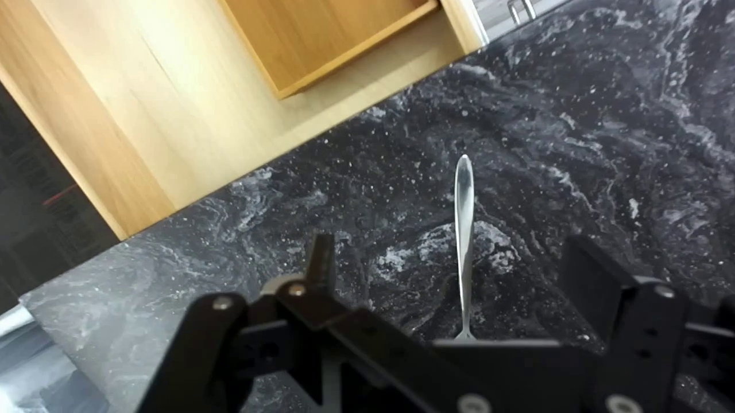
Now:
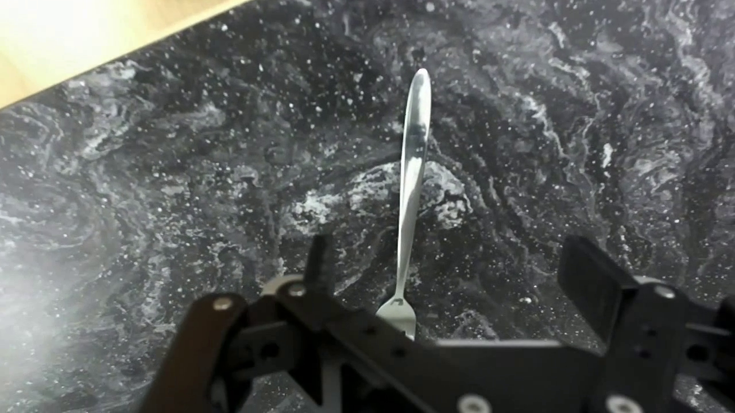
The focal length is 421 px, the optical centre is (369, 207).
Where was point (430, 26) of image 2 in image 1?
[467, 125]
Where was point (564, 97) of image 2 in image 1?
[584, 165]
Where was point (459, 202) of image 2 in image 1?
[508, 252]
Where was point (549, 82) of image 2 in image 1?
[568, 155]
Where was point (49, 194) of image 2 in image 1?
[217, 256]
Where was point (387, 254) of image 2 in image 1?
[453, 296]
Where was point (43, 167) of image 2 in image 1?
[215, 238]
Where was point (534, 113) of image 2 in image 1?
[560, 179]
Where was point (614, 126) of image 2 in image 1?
[635, 184]
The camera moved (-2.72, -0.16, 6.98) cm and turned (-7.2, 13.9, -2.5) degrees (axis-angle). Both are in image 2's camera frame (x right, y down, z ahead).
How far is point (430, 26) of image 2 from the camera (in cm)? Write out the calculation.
In image 1: (467, 125)
Lens distortion: small
Without the rotation = (467, 125) rotated by (7.2, -13.9, 2.5) degrees = (369, 73)
Shift in x = 369 − 430 = -61 px
Pixels from centre = 369 − 369 = 0 px
Depth = (focal length × move right − pixels from centre × move ahead) ÷ shift = (421 × (-2.72) − 0 × 6.98) ÷ (-61) = (-1145.12 − 0) ÷ (-61) = -1145.12 ÷ (-61) = 18.8 cm
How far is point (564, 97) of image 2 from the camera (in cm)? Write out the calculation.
In image 1: (584, 165)
Lens distortion: small
Without the rotation = (584, 165) rotated by (7.2, -13.9, 2.5) degrees = (473, 123)
Shift in x = 473 − 564 = -91 px
Pixels from centre = 473 − 369 = 104 px
Depth = (focal length × move right − pixels from centre × move ahead) ÷ shift = (421 × (-2.72) − 104 × 6.98) ÷ (-91) = (-1145.12 − 725.92) ÷ (-91) = -1871.04 ÷ (-91) = 20.6 cm
